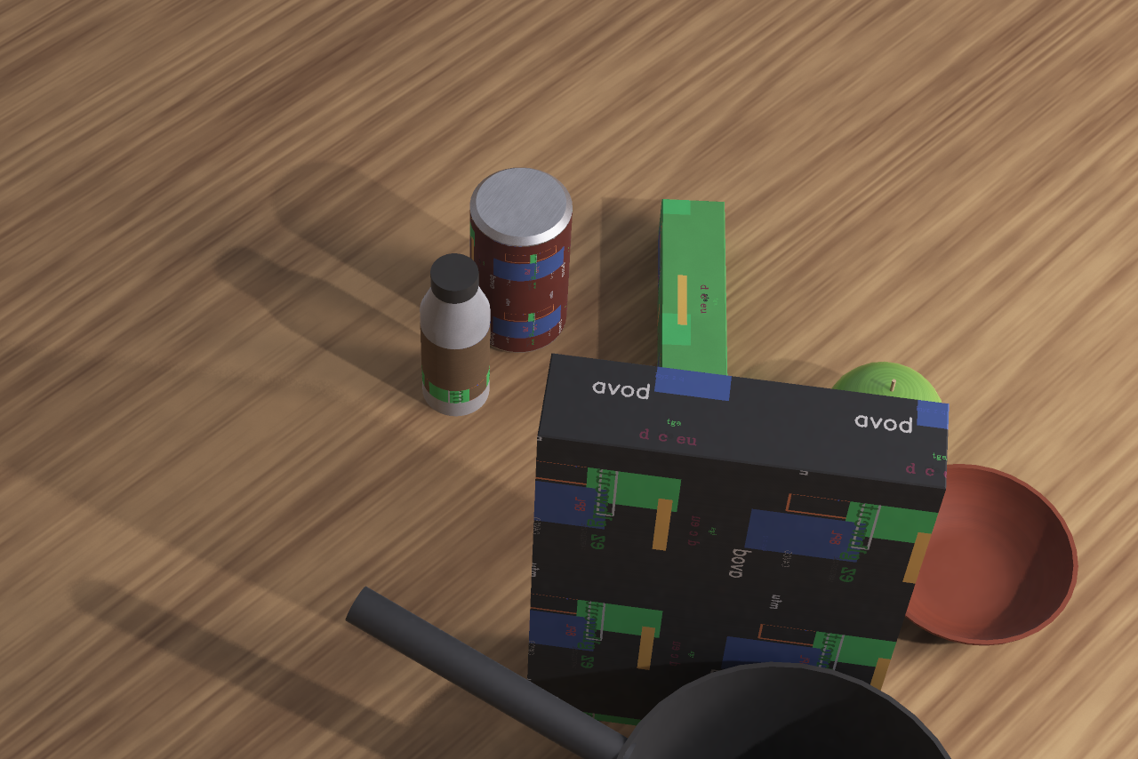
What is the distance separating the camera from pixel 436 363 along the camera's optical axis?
138.8 cm

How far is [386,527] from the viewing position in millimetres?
1379

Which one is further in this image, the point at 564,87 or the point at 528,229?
the point at 564,87

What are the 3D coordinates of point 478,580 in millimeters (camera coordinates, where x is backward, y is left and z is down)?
(-1359, 57, 127)

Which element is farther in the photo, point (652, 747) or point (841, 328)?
point (841, 328)

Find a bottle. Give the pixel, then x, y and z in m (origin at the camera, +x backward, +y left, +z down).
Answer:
(455, 338), at (-1.362, 0.071, -0.026)

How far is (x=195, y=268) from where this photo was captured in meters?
1.497

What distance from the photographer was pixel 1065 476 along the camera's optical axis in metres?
1.420

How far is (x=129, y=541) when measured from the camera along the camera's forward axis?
136.6 cm

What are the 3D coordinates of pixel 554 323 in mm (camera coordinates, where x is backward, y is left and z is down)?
(-1450, 10, -37)

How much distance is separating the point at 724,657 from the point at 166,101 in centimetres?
64.2

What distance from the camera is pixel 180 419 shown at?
142.2 centimetres

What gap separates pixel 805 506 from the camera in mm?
1086

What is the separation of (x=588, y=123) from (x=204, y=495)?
41.4 centimetres

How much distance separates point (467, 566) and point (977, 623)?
1.055 ft

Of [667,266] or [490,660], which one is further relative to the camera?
[667,266]

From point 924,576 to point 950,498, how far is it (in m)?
0.057

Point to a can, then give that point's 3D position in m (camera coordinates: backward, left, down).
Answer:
[522, 255], at (-1.375, 0.030, -0.079)

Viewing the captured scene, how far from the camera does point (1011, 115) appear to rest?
1609mm
